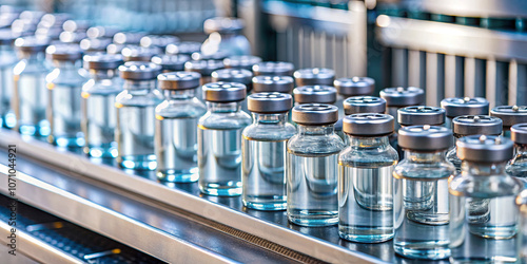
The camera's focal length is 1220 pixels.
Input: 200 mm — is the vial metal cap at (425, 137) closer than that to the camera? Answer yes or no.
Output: no
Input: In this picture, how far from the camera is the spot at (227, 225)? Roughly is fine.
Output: I'd estimate 53 cm.
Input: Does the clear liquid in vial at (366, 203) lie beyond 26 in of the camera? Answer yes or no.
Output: no
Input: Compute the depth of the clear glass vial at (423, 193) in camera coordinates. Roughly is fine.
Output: Maybe 45 cm.
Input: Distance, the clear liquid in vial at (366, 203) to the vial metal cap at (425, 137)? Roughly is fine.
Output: About 4 cm, straight-line.
